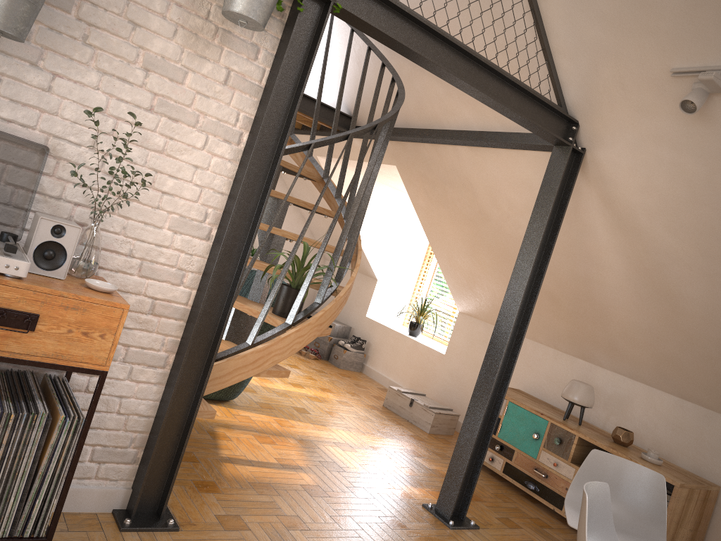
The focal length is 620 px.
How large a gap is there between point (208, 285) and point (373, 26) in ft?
4.47

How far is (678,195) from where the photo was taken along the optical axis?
3.46 meters

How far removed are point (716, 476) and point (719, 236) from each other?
1.83m

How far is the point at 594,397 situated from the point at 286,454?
2.36 metres

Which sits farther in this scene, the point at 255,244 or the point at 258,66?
the point at 255,244

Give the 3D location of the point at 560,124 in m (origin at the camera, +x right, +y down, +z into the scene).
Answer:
(1.19, -0.71, 3.70)

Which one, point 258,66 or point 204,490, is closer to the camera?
point 258,66

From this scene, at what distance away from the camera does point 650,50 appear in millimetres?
3078

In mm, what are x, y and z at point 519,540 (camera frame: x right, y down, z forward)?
(969, 1802, 3792)

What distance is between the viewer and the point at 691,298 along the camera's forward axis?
3842mm

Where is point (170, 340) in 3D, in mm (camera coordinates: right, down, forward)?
(-805, 410, 2647)

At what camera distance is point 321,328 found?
133 inches

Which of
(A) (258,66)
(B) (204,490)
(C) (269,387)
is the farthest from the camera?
(C) (269,387)

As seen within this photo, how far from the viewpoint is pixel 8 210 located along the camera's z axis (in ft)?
7.22

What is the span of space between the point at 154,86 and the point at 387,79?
2.80m

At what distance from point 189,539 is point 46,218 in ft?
4.82

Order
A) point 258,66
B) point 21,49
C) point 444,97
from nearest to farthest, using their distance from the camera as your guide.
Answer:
point 21,49
point 258,66
point 444,97

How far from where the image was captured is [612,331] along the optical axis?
4645mm

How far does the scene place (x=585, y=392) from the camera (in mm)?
4634

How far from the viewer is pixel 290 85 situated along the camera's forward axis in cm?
270

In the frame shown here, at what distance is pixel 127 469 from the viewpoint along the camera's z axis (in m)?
2.64

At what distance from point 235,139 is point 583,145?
2.20 m
